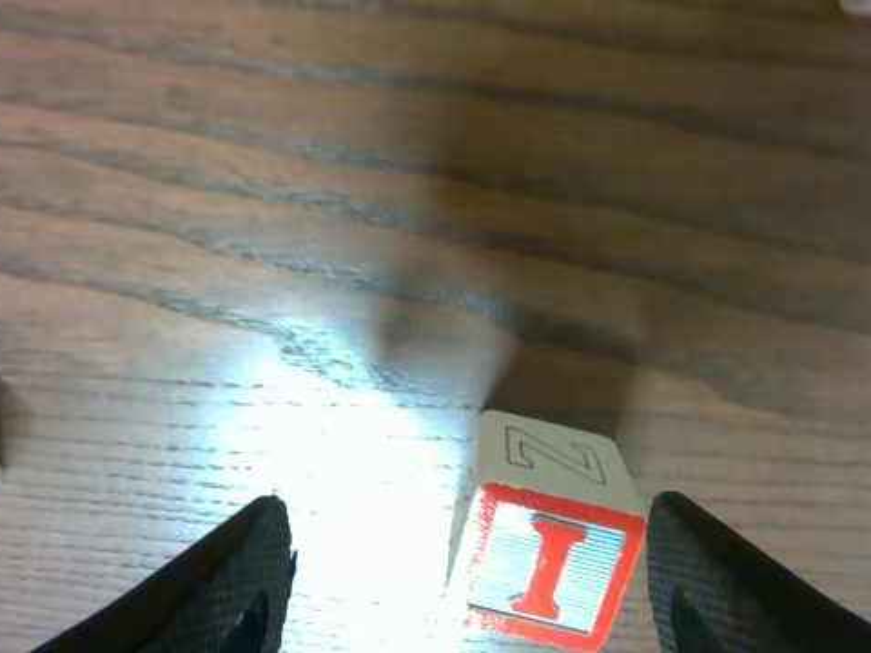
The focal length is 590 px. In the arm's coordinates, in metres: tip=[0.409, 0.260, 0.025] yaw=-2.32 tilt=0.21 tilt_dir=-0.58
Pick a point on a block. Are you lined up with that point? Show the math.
Block: at (548, 510)
Spot straight below the gripper: (460, 525)
Offset right in the image: about 0.014 m
Offset up in the image: about 0.004 m
Image right, in the arm's axes = (cos(yaw), sin(yaw)) = (cos(-2.32), sin(-2.32)) = (-0.681, -0.732)
Image up, in the arm's axes = (-sin(yaw), cos(yaw)) = (0.732, -0.681)
Move = offset right * image right + offset up * image up = 0.014 * (-0.681, -0.732) + 0.004 * (0.732, -0.681) = (-0.007, -0.013) m
Target = tip + move = (0.409, 0.260) + (-0.007, -0.013) = (0.402, 0.247) m
Length of the move = sqrt((-0.007)^2 + (-0.013)^2) = 0.015 m
Lined up (within 0.02 m)? 0.015 < 0.02, so yes
